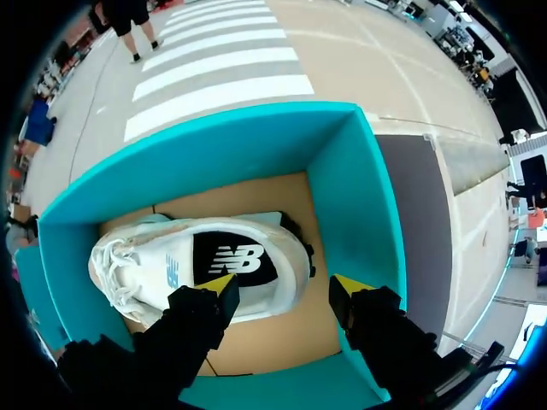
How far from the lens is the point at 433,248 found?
26.0cm

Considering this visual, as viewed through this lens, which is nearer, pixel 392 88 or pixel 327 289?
pixel 327 289

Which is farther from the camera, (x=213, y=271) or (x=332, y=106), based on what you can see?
(x=213, y=271)

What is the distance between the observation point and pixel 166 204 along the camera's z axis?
0.652ft

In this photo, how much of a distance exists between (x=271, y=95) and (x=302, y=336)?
127.9cm

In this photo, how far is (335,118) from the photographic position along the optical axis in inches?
4.06

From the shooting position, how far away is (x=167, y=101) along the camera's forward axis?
939mm

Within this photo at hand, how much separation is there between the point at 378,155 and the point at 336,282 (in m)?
0.079

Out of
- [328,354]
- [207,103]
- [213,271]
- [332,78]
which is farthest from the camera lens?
[332,78]

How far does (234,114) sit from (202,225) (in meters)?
0.077

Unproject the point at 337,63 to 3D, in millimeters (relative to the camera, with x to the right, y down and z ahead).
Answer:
(467, -1316, 1169)

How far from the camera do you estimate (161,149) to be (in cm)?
8.7

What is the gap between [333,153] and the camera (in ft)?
0.467

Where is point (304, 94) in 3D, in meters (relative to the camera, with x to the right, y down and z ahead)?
(0.138, -0.819, 1.081)

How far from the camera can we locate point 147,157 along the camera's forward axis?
87mm

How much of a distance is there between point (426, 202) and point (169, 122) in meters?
1.376

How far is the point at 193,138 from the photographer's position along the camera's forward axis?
0.293 feet

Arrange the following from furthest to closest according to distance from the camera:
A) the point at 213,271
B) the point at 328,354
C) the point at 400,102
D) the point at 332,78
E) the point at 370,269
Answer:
the point at 400,102 > the point at 332,78 > the point at 328,354 > the point at 213,271 > the point at 370,269

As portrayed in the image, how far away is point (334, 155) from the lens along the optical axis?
14.2 cm

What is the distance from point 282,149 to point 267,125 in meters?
0.045

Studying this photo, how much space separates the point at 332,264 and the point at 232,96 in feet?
4.046

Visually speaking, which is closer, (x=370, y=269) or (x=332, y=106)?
(x=332, y=106)

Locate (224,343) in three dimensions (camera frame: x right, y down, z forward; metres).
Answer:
(-0.087, 0.191, 0.194)
